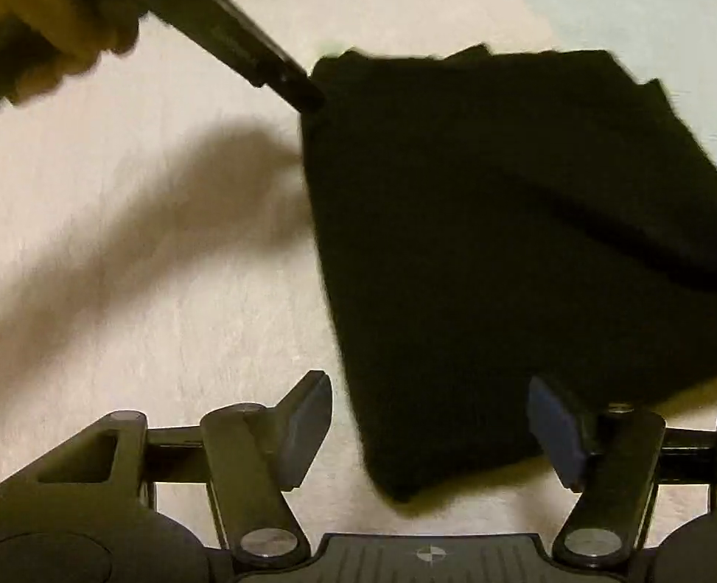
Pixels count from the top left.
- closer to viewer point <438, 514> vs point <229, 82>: point <438, 514>
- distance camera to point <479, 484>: 8.4 inches
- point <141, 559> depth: 2.2 inches
